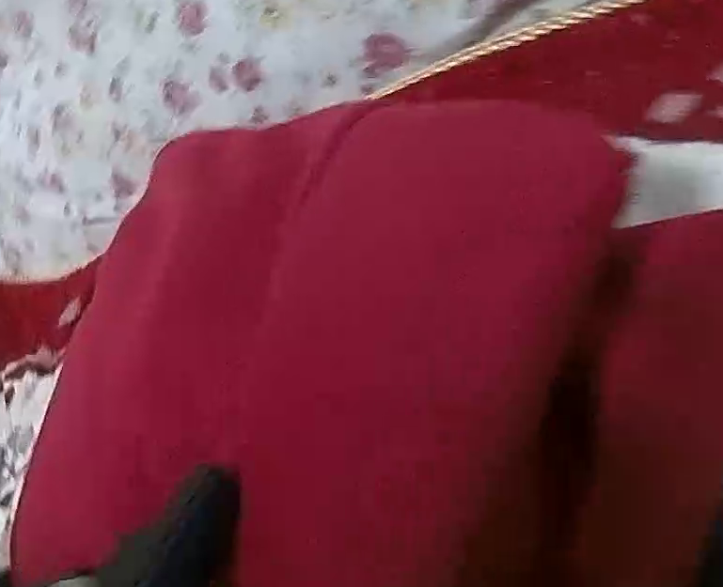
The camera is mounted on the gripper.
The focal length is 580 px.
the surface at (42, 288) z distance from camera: 57.2 cm
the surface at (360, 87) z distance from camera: 31.8 cm
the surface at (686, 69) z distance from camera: 17.9 cm
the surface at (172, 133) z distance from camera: 39.3 cm
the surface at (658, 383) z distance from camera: 8.9 cm
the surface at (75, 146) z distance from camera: 45.0 cm
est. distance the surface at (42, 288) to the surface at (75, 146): 20.0 cm
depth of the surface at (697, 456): 8.1 cm
